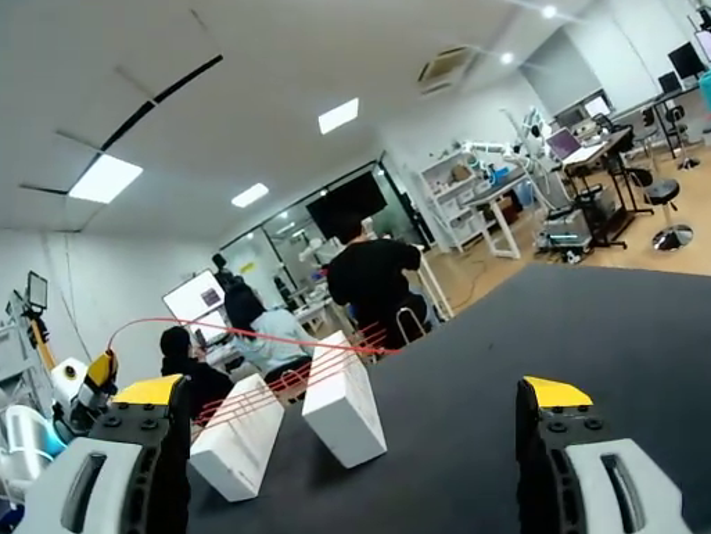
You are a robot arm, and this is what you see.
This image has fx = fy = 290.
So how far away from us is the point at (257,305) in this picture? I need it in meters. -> 1.54 m
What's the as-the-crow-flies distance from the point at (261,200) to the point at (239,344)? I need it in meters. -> 4.12 m
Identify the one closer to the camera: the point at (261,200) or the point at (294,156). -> The point at (294,156)
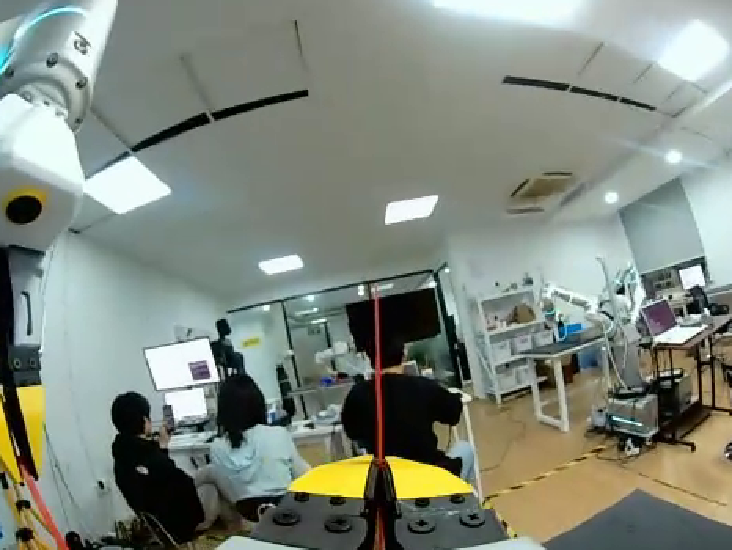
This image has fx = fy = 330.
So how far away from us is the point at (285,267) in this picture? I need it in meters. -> 4.98 m
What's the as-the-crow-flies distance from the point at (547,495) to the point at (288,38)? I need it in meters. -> 2.92 m
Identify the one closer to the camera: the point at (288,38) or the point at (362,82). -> The point at (288,38)
